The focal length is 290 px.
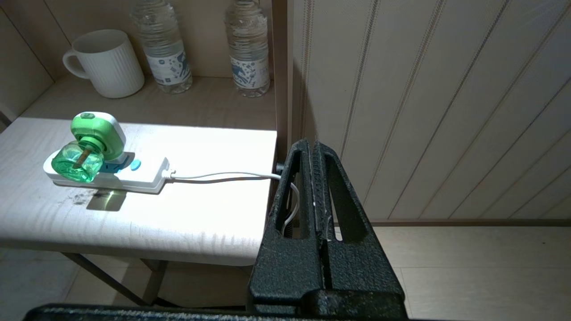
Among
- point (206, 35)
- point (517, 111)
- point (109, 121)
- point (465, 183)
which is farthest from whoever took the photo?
point (465, 183)

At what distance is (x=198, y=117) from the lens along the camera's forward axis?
517 millimetres

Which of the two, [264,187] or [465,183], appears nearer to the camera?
[264,187]

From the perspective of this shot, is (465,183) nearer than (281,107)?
No

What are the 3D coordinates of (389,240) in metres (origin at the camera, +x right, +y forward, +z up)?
(0.407, 1.143, -0.326)

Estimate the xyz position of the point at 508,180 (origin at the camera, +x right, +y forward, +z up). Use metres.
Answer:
(0.744, 0.960, -0.075)

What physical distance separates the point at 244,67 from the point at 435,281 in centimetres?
102.2

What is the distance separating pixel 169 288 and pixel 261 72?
2.839 ft

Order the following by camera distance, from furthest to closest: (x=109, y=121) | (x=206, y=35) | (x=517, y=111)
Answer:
1. (x=517, y=111)
2. (x=206, y=35)
3. (x=109, y=121)

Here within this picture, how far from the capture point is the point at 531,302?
3.283 ft

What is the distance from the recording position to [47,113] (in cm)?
53.4

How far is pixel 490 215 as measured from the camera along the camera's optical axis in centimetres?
114.6

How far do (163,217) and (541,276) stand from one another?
134.0 centimetres

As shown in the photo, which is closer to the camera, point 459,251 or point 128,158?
point 128,158

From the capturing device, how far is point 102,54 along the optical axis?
490 mm

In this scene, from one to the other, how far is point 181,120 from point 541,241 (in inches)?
55.17

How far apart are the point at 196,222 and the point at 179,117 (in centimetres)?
23.0

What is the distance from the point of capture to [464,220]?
1.175m

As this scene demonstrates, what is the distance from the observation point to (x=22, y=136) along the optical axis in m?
0.471

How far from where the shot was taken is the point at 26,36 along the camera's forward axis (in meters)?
0.536

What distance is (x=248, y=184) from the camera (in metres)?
0.400

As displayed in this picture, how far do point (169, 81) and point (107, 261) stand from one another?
0.835 metres

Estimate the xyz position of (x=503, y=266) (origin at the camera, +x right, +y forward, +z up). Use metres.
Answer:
(0.813, 1.073, -0.407)
